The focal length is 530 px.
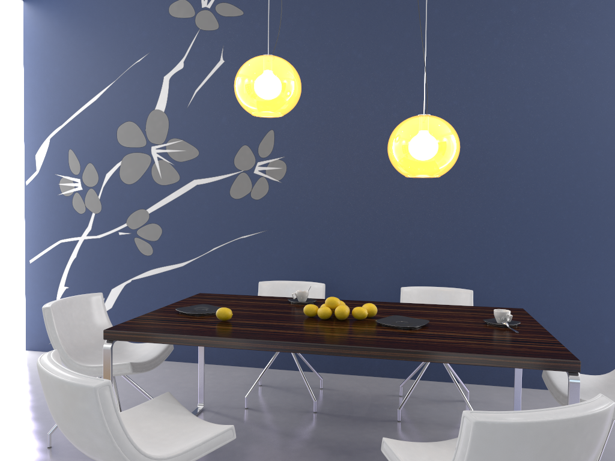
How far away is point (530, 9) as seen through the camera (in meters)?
3.99

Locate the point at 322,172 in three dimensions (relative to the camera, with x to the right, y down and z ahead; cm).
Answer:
(12, -47, 434)

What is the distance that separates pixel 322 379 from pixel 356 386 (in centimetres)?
28

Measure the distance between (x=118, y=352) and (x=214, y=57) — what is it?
2.55 m

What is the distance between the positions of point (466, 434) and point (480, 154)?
3003 mm

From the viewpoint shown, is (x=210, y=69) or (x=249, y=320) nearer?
(x=249, y=320)

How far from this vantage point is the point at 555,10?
395 centimetres

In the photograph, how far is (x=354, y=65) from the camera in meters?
4.26

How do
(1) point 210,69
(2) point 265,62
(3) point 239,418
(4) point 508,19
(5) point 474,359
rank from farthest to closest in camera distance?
(1) point 210,69 > (4) point 508,19 > (3) point 239,418 > (2) point 265,62 > (5) point 474,359

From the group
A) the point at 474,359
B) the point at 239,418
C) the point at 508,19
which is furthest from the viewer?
the point at 508,19

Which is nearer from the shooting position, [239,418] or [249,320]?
[249,320]

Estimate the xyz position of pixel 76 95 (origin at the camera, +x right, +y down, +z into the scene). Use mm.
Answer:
(-2063, -1205, 4758)

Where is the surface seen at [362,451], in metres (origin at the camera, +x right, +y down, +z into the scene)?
(0.31, 1.24, 2.98)

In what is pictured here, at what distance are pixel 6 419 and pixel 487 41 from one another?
426cm

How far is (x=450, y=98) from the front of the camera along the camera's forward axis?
4.12 metres

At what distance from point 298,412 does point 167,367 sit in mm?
1472

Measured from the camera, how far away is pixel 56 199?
4.84 metres

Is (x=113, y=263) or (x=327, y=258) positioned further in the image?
(x=113, y=263)

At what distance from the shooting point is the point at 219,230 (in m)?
4.54

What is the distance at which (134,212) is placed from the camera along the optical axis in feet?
15.4

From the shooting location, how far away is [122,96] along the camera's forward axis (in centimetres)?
467

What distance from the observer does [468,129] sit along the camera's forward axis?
4.11 metres

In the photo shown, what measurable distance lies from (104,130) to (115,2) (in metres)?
1.11
